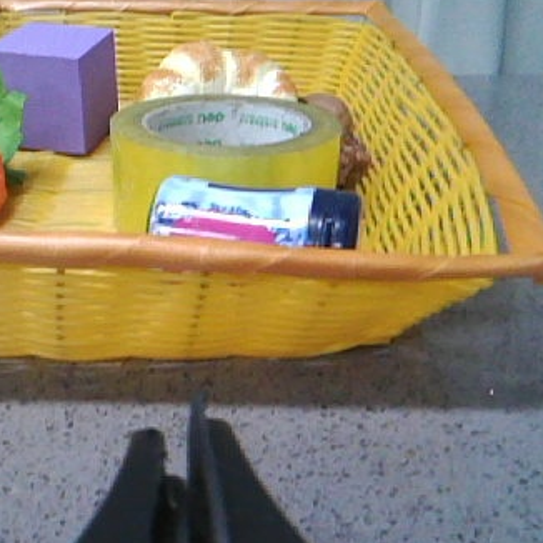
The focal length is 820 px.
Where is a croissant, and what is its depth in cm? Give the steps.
Position in the image: (197, 67)
Opposite edges: (157, 69), (282, 69)
Size in pixels = 282 - 157 = 125 px
Real size ~ 7.6 cm
Depth = focal length * real size / size in pixels = 820 * 7.6 / 125 = 49.9 cm
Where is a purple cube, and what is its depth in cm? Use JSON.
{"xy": [60, 64], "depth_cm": 46.8}
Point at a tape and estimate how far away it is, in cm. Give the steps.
Position in the image: (167, 147)
Opposite edges: (114, 167), (338, 150)
Size in pixels = sqrt((338 - 114)**2 + (167 - 150)**2) = 225 px
Real size ~ 10.2 cm
Depth = focal length * real size / size in pixels = 820 * 10.2 / 225 = 37.2 cm
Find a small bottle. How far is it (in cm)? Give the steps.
Position in the image: (297, 217)
Opposite edges: (154, 204), (358, 220)
Size in pixels = sqrt((358 - 154)**2 + (220 - 204)**2) = 205 px
Real size ~ 7.5 cm
Depth = focal length * real size / size in pixels = 820 * 7.5 / 205 = 30.0 cm
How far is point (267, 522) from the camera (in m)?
0.086
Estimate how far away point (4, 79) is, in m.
0.482
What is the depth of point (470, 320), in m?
0.331
